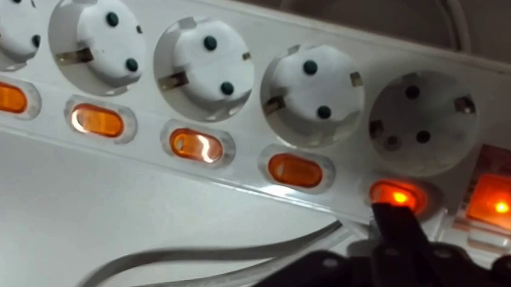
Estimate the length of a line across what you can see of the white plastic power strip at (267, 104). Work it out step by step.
True size ≈ 7.2 cm
Edges: (246, 191), (290, 15)
Apparent size = √((290 - 246)² + (191 - 15)²) = 181 px
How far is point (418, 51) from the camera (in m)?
0.158
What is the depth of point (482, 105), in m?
0.162
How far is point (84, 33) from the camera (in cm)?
18.5
